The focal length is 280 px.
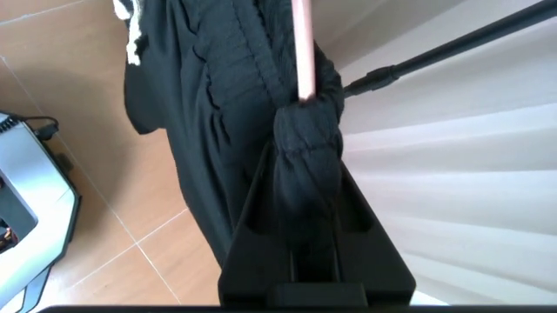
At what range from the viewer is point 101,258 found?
3.095ft

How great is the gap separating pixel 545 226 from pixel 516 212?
0.056 m

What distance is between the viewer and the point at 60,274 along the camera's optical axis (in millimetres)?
896

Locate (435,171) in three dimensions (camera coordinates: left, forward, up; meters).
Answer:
(-0.459, 0.805, -0.042)

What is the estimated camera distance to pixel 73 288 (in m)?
0.907

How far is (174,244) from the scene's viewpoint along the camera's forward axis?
3.427ft

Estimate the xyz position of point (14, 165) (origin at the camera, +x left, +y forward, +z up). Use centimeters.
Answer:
(64.4, 68.0, -2.1)

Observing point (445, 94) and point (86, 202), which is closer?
point (445, 94)

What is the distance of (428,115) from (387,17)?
0.264 metres

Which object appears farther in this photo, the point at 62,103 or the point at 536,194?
the point at 62,103

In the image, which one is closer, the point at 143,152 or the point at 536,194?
the point at 536,194

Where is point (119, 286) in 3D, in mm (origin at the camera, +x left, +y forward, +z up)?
(543, 963, -448)

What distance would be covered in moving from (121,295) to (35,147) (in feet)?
1.883

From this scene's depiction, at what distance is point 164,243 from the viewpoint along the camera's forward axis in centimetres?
103.0

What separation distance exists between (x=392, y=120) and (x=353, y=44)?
24.7cm

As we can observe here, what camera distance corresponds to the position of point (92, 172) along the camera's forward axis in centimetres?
95.6

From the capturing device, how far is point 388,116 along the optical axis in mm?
834

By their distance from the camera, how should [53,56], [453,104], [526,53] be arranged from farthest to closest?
[53,56]
[453,104]
[526,53]

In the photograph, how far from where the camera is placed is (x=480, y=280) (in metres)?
0.883

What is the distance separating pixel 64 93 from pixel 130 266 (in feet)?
2.071

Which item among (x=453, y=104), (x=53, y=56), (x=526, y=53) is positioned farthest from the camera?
(x=53, y=56)

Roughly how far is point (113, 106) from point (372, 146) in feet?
2.997

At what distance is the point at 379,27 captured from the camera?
2.268ft
